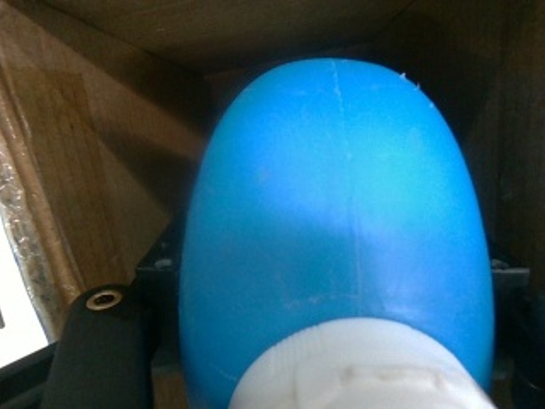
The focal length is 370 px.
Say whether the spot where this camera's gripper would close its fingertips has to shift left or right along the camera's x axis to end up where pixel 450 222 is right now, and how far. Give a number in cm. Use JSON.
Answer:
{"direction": "right", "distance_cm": 2.3}

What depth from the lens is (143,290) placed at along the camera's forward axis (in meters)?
0.08

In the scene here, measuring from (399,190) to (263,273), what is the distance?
1.15 inches

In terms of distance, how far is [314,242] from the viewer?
2.55 inches

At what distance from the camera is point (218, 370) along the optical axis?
6.6cm

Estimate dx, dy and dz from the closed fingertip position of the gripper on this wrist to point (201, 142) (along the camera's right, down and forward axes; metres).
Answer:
(-0.046, -0.039, 0.072)

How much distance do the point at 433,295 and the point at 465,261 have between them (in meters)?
0.01

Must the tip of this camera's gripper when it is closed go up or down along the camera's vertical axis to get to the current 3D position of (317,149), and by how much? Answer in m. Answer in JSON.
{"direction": "up", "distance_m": 0.018}

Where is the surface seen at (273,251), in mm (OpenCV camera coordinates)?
(0, 8, 66)

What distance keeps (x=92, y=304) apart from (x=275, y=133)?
0.05 m

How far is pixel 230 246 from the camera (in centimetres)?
6.9

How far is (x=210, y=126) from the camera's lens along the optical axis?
0.20m

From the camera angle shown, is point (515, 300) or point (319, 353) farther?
point (515, 300)

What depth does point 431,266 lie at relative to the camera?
67 millimetres

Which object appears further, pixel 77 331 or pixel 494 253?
pixel 494 253

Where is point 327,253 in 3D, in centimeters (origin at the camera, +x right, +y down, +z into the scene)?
(1.0, 0.8, 6.4)

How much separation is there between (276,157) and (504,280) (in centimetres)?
5.5

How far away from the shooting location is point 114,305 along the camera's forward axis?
0.07 metres

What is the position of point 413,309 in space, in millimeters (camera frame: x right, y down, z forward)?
(25, 18, 64)

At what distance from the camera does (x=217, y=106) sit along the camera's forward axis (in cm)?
21.0

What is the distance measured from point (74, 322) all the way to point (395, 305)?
56mm

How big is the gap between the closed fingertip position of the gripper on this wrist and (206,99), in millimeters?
116

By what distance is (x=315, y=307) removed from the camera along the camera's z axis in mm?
63

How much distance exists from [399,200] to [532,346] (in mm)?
38

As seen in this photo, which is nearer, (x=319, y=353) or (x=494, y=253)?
(x=319, y=353)
